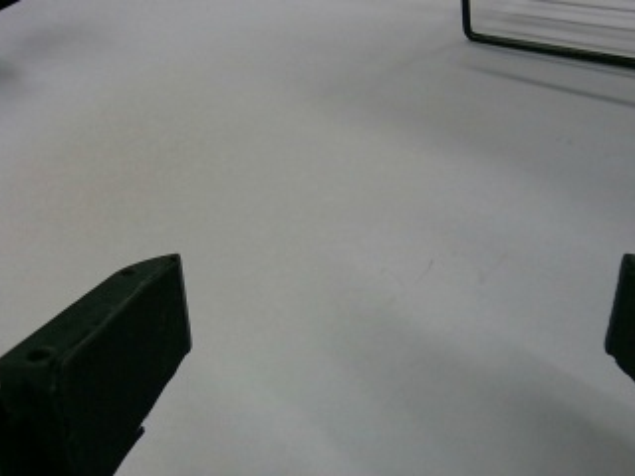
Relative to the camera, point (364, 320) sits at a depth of 6in.
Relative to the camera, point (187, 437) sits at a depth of 6in.
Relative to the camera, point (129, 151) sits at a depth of 10in.
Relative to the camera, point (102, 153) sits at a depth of 10in.
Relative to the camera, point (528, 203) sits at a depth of 6in.
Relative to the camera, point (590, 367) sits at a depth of 5in.
